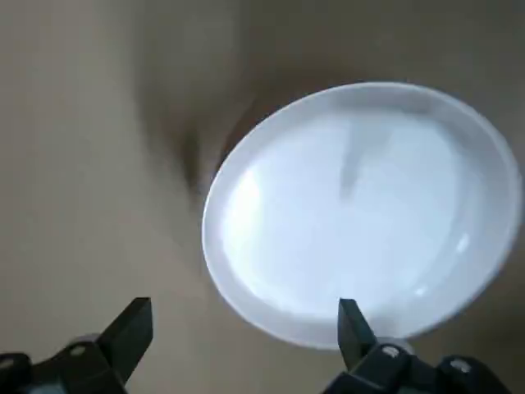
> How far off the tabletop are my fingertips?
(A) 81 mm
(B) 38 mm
(A) 81 mm
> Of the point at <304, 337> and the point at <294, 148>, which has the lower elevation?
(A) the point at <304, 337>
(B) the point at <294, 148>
(B) the point at <294, 148>
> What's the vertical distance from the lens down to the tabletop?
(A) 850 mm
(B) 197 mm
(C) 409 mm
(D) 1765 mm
(B) 197 mm
